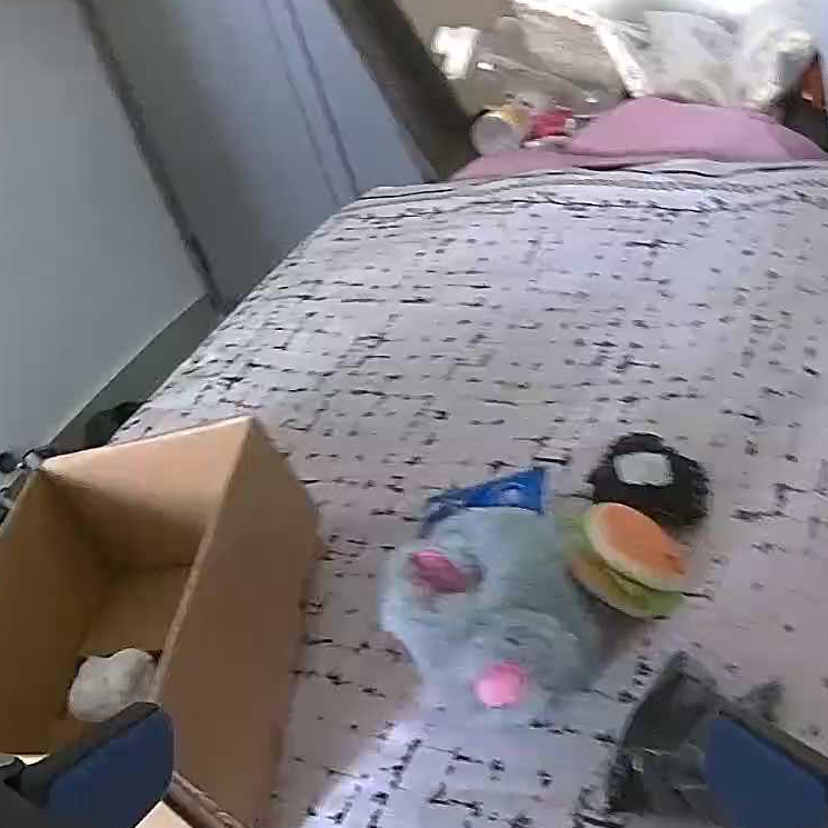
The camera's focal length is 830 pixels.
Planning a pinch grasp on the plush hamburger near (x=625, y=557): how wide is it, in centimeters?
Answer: Edge to edge, the plush hamburger near (x=625, y=557) spans 5.3cm.
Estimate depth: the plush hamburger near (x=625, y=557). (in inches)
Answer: The depth of the plush hamburger near (x=625, y=557) is 12.9in.
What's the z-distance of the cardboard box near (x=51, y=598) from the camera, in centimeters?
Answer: Seen from the camera, the cardboard box near (x=51, y=598) lies at a depth of 44.4cm.
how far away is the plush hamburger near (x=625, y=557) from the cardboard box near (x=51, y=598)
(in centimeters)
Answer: The direct distance between the cardboard box near (x=51, y=598) and the plush hamburger near (x=625, y=557) works out to 32.2cm.
